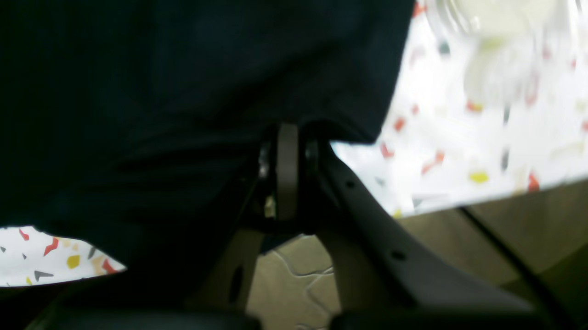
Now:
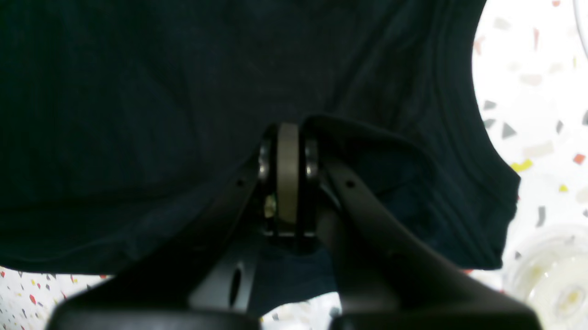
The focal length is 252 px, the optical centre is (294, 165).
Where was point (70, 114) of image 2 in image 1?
out of view
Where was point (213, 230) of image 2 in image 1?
on the gripper
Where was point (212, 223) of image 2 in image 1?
on the gripper
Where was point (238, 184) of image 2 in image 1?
on the gripper
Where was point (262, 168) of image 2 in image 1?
on the gripper
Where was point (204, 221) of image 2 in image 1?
on the gripper
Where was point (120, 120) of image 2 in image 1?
out of view
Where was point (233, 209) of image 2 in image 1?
on the gripper
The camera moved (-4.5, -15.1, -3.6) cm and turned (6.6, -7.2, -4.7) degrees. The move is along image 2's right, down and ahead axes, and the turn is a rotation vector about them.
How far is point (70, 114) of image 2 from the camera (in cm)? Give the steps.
Same point in image 1: out of view, so can't triangulate
Depth by eye ≈ 20.4 cm
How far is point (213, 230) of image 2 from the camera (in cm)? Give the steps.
Same point in image 1: it moves with the camera, so can't triangulate
Depth by eye ≈ 6.5 cm
